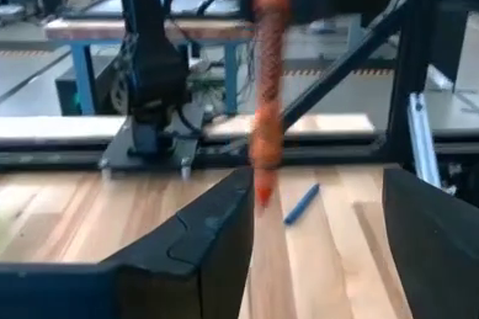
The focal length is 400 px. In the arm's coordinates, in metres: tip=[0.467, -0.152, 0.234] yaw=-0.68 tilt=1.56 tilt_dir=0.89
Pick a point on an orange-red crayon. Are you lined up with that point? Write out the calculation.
Orange-red crayon: pixel (265, 65)
Where the gripper would land if lowered straight down: below the picture
Offset right in the picture ≈ -0.017 m
Offset up in the picture ≈ 0.022 m
Picture right, in the arm's axes = (cos(yaw), sin(yaw)) = (cos(-0.68), sin(-0.68)) = (0.778, -0.629)
Picture up, in the arm's axes = (-sin(yaw), cos(yaw)) = (0.629, 0.778)
Move = offset right × picture right + offset up × picture up = -0.017 × (0.778, -0.629) + 0.022 × (0.629, 0.778) = (0.001, 0.028) m
Goal = tip + move = (0.467, -0.152) + (0.001, 0.028) = (0.468, -0.124) m
Length of the move = √(0.001² + 0.028²) = 0.028 m
Lined up (within 0.02 m)? 0.028 ≥ 0.02, so no
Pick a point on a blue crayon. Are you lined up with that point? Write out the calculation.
Blue crayon: pixel (303, 201)
Where the gripper would land if lowered straight down: below the picture
Offset right in the picture ≈ 0.015 m
Offset up in the picture ≈ 0.340 m
Picture right, in the arm's axes = (cos(yaw), sin(yaw)) = (cos(-0.68), sin(-0.68)) = (0.778, -0.629)
Picture up, in the arm's axes = (-sin(yaw), cos(yaw)) = (0.629, 0.778)
Move = offset right × picture right + offset up × picture up = 0.015 × (0.778, -0.629) + 0.340 × (0.629, 0.778) = (0.226, 0.255) m
Goal = tip + move = (0.467, -0.152) + (0.226, 0.255) = (0.693, 0.103) m
Length of the move = √(0.226² + 0.255²) = 0.341 m
Lined up (within 0.02 m)? 0.341 ≥ 0.02, so no
